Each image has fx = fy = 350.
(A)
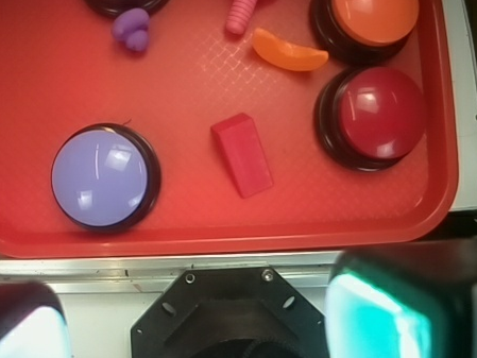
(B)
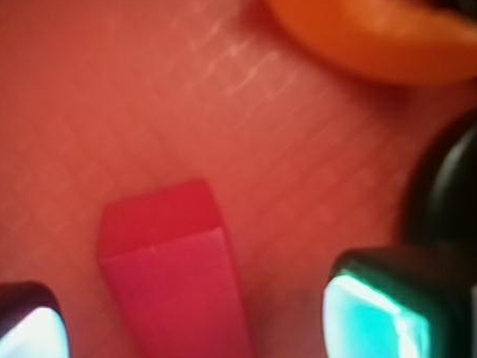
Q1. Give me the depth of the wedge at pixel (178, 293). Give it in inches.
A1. Around 3.1 inches

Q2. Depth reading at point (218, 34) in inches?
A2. Around 4.0 inches

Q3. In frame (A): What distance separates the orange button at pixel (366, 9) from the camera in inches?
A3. Around 10.5 inches

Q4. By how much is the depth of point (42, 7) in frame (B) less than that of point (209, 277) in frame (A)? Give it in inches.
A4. 6.8 inches

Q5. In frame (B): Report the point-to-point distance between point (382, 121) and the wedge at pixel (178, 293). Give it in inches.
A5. Around 3.1 inches

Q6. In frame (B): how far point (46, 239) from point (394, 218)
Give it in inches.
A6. Around 4.0 inches

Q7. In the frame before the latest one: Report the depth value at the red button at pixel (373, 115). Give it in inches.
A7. Around 10.6 inches

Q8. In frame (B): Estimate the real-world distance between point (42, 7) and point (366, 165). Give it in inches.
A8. Around 4.1 inches

